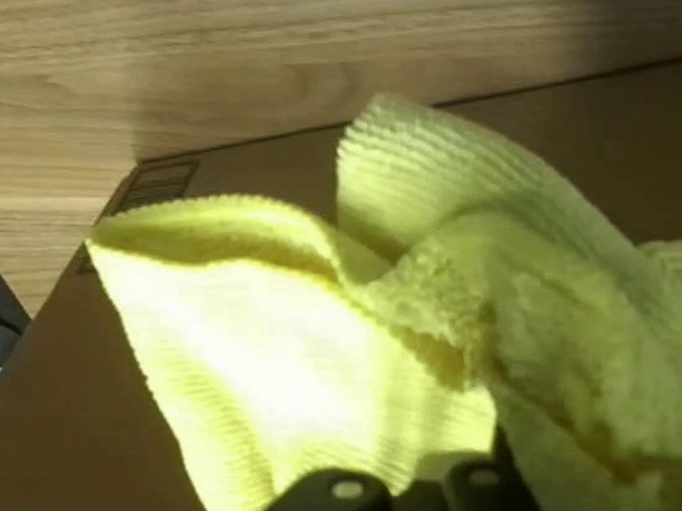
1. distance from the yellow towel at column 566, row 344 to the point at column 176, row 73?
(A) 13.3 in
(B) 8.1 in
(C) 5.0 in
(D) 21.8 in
(A)
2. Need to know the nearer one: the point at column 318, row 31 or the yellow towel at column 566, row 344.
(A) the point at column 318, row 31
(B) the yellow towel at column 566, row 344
(B)
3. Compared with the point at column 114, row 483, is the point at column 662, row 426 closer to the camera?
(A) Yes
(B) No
(A)
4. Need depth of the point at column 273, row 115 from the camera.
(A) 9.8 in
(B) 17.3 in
(B)
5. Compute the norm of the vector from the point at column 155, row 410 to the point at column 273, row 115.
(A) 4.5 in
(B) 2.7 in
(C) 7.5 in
(C)
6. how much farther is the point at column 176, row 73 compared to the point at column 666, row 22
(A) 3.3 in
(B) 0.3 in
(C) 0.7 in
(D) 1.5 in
(A)
